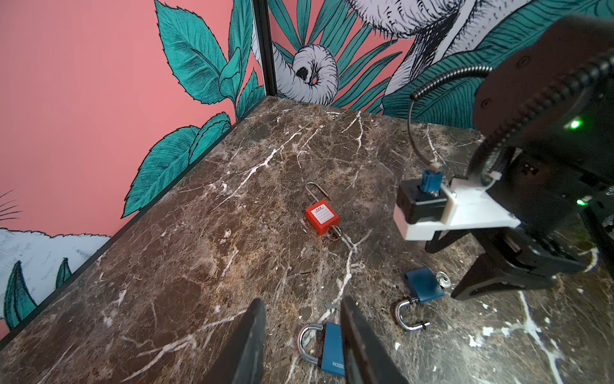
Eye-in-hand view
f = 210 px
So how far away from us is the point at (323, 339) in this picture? 10.2 in
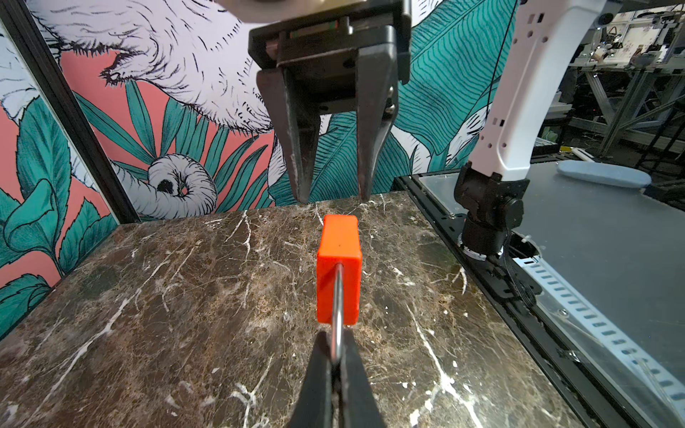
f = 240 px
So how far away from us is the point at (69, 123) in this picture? 19.9 in
